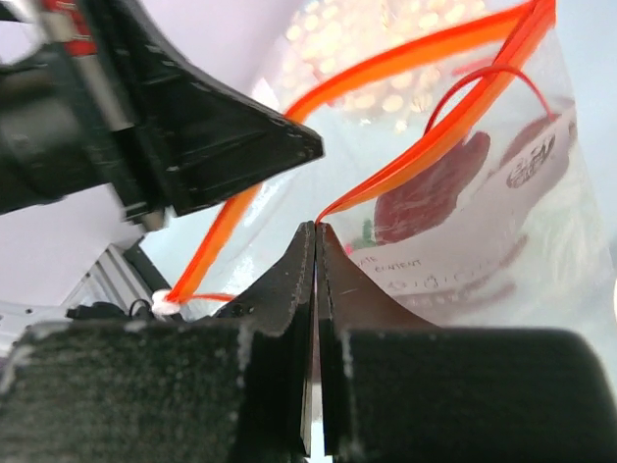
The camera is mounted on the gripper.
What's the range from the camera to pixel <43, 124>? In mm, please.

Approx. 153 mm.

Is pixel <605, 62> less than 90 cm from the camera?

Yes.

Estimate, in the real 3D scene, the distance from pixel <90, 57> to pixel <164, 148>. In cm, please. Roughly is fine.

Approx. 4 cm.

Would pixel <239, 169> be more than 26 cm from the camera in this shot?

No.

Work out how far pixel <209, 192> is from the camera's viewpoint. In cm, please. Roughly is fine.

Approx. 19 cm.

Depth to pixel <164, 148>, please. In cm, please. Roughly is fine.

Approx. 18 cm.

